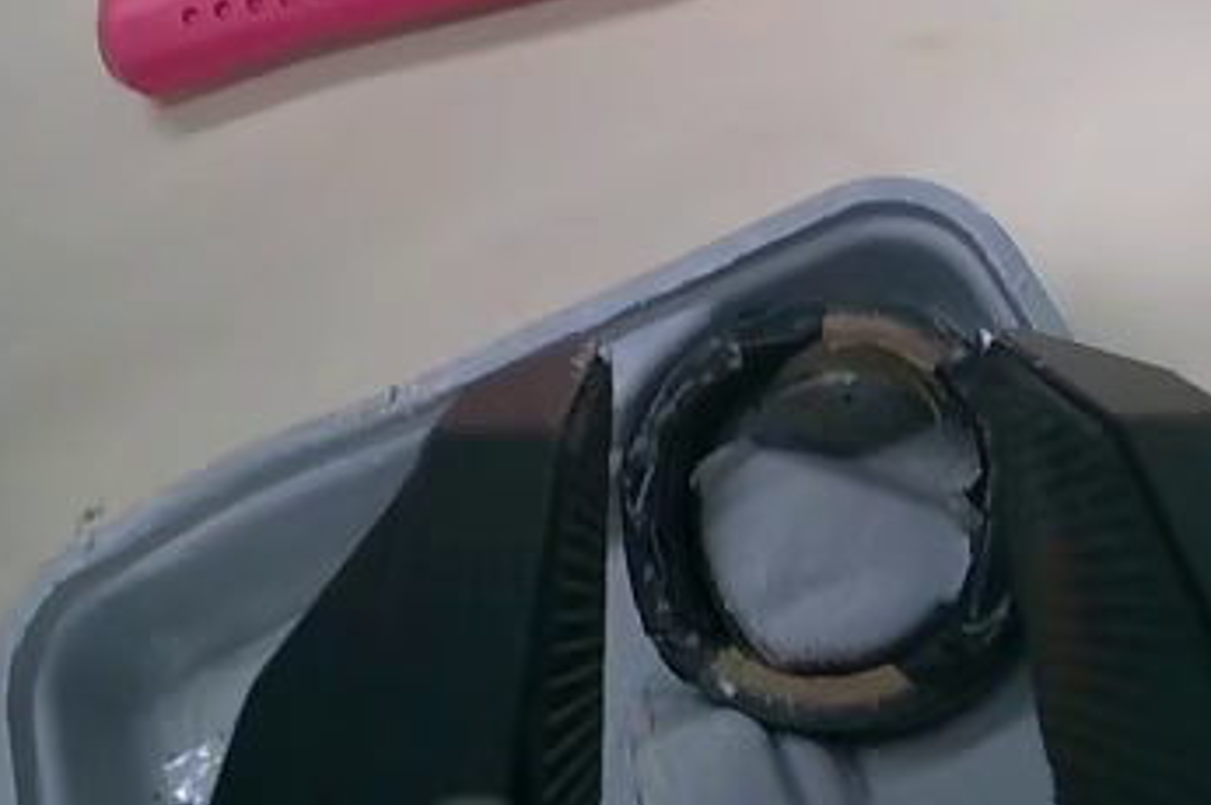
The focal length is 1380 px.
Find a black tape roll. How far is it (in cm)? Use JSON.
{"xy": [901, 691], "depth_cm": 13.5}
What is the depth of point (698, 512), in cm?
14.9
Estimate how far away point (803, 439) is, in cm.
15.1
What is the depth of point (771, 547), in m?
0.150
